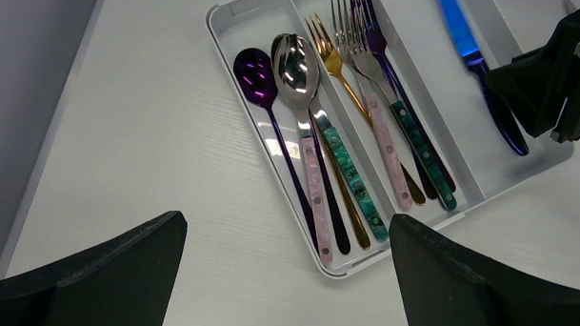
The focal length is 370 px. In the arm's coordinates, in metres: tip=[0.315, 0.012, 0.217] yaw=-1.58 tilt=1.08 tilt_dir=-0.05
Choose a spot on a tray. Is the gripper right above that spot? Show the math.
Tray: at (257, 9)
Where the gripper would land: (278, 238)
Error right in the image ≈ -0.024 m
Error up in the image ≈ 0.219 m
Image right, in the arm's axes = (cos(yaw), sin(yaw)) = (cos(-1.58), sin(-1.58)) = (-0.009, -1.000)
Image up, in the arm's axes = (-sin(yaw), cos(yaw)) = (1.000, -0.009)
Move = error right × image right + error up × image up = -0.024 × (-0.009, -1.000) + 0.219 × (1.000, -0.009) = (0.219, 0.022) m
Goal = tip + move = (0.315, 0.012) + (0.219, 0.022) = (0.534, 0.034) m
Distance to move = √(0.219² + 0.022²) = 0.220 m
Lined up (within 0.02 m)? 0.220 ≥ 0.02, so no
